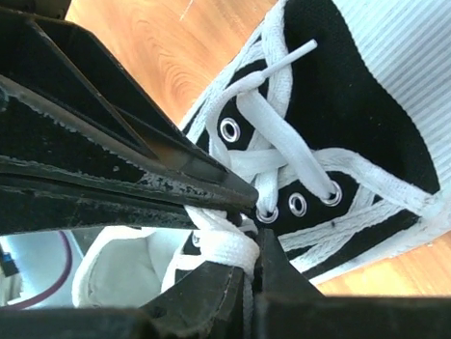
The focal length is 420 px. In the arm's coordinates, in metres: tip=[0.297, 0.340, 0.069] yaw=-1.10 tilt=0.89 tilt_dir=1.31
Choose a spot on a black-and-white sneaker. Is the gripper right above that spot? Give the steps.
Black-and-white sneaker: at (387, 107)
Spot straight below the gripper: (341, 193)
Error right in the image ≈ 0.041 m
Error up in the image ≈ 0.048 m
Image right, in the arm's axes = (cos(yaw), sin(yaw)) = (cos(-1.10), sin(-1.10)) = (0.454, -0.891)
Image up, in the arm's axes = (-sin(yaw), cos(yaw)) = (0.891, 0.454)
Move = error right × image right + error up × image up = 0.041 × (0.454, -0.891) + 0.048 × (0.891, 0.454) = (0.061, -0.015) m
New position = tip + move = (0.297, 0.340) + (0.061, -0.015) = (0.358, 0.325) m
Length of the move = √(0.061² + (-0.015)²) = 0.063 m
Lined up (within 0.02 m)? 0.063 ≥ 0.02, so no
